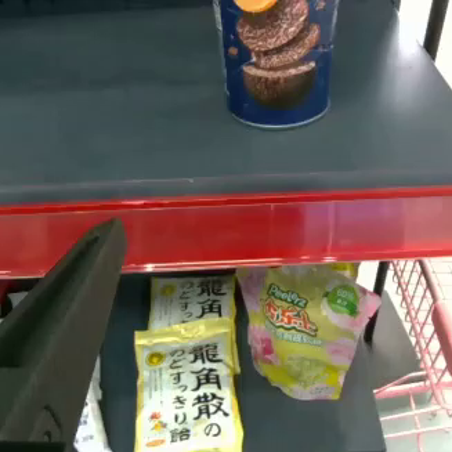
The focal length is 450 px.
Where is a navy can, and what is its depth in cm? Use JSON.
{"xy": [275, 32], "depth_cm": 23.6}
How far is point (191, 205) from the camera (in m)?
0.234
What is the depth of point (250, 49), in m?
0.245
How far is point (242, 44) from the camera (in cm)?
24.6
